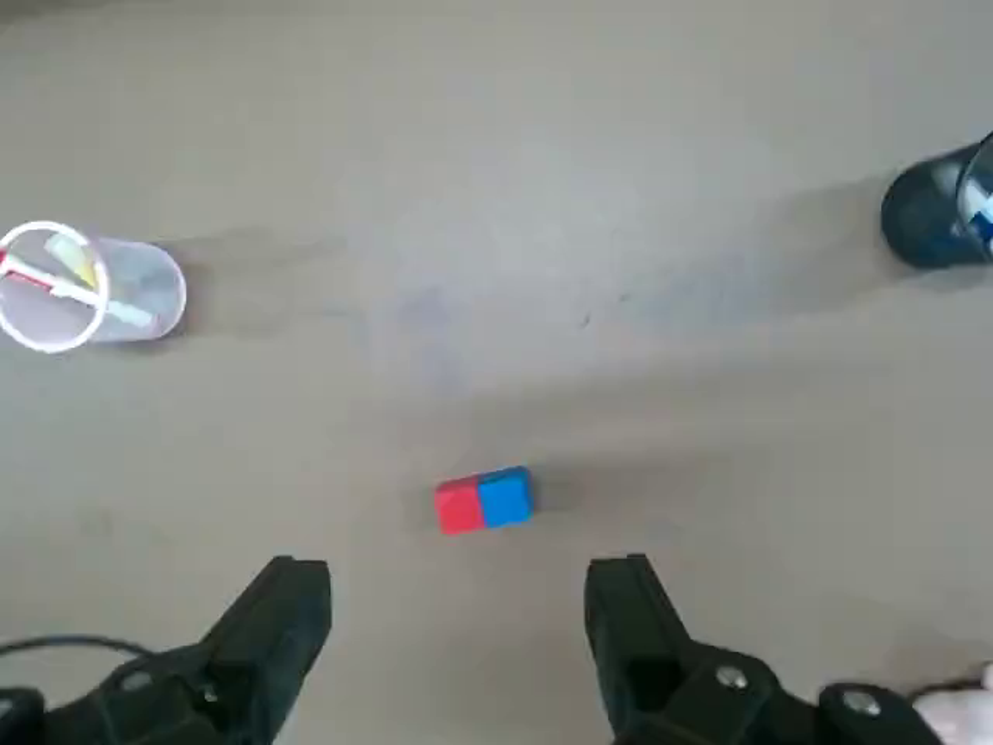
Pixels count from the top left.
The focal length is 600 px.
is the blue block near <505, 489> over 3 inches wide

no

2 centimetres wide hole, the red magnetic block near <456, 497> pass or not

no

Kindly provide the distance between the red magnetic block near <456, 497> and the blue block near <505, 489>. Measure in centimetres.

3.8 centimetres

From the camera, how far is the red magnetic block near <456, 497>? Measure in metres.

0.472 metres

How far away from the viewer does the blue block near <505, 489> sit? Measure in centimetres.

46.8 centimetres

